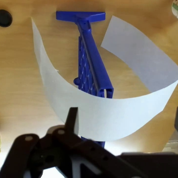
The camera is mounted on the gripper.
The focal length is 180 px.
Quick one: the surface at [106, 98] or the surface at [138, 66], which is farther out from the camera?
surface at [138, 66]
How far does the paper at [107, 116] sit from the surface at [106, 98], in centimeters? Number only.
2.5
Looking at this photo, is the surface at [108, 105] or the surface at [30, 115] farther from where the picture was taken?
surface at [30, 115]
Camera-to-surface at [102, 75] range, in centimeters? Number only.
20.6
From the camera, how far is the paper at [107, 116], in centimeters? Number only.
20.3
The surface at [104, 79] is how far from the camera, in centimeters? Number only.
20.1
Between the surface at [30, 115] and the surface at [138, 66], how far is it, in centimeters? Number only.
34.5
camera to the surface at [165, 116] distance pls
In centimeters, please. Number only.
61.5
